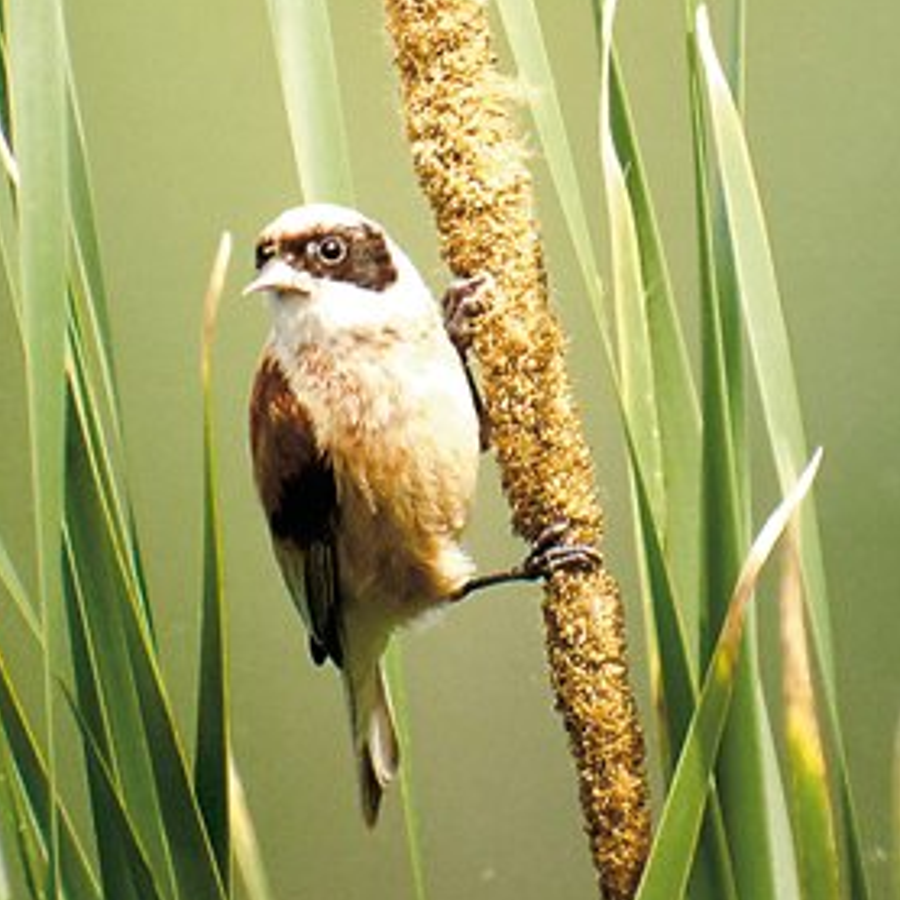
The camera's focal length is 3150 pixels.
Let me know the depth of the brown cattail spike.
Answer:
51.9 centimeters
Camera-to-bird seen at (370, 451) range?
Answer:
55.5 centimeters
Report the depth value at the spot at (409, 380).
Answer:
55.2 centimeters
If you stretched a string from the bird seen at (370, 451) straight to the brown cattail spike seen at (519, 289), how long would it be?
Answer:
5.4 centimeters
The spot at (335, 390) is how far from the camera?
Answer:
55.5 centimeters
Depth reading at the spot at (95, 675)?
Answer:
48.1 centimeters
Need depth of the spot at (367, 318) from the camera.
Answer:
54.9 centimeters
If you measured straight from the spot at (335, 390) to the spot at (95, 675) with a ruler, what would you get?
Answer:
8.9 centimeters
